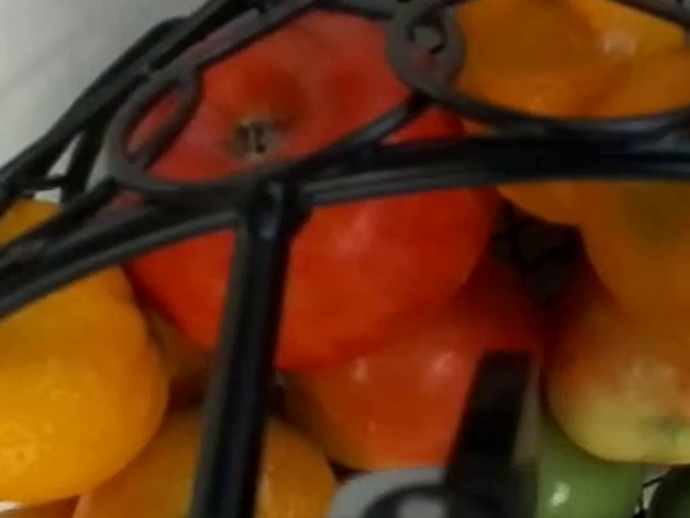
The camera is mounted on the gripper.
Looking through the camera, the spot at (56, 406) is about 21.5 cm away.
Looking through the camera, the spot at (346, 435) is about 23.9 cm away.
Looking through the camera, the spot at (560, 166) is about 15.6 cm away.
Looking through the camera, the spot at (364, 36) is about 21.7 cm away.
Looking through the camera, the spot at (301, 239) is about 20.4 cm away.
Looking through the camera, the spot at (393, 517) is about 11.6 cm away.
